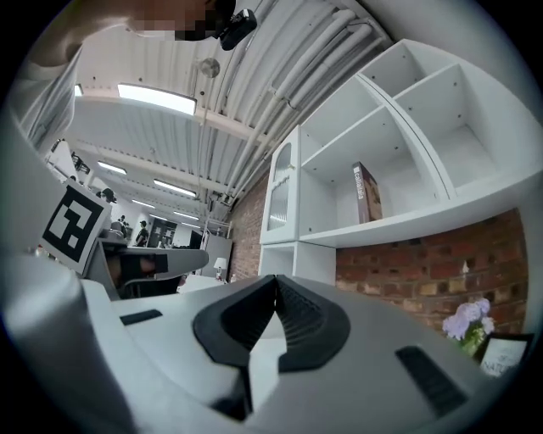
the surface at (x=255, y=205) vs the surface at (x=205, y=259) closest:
The surface at (x=205, y=259)
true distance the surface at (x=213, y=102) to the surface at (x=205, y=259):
206 cm
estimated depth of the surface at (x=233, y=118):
153 cm
